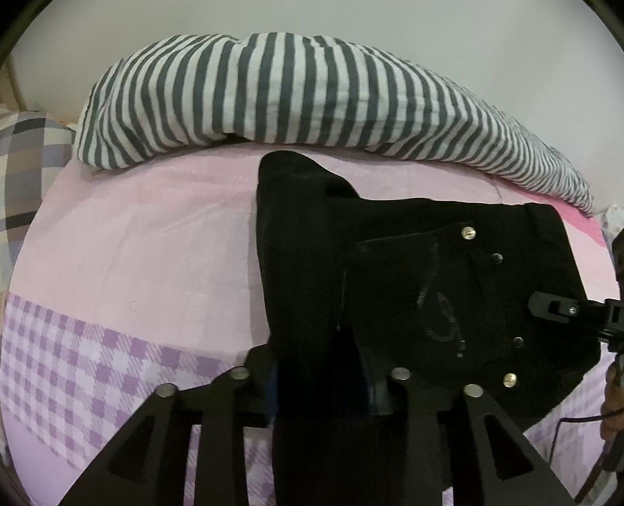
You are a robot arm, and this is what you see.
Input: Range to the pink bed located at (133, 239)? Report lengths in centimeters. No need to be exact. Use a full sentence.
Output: Seen from the camera, the pink bed located at (133, 239) lies at a depth of 16 centimeters.
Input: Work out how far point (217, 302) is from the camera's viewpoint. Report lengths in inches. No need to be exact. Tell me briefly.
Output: The z-distance from the camera to point (217, 302) is 6 inches.
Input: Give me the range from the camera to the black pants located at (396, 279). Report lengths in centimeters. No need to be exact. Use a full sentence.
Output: The black pants located at (396, 279) is at a depth of 13 centimeters.
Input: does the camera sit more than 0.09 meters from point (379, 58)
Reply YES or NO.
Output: YES.
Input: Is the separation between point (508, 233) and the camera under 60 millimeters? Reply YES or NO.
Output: NO.
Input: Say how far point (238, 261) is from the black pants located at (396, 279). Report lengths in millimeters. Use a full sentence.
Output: A string stretched from point (238, 261) to the black pants located at (396, 279) would measure 102 millimeters.
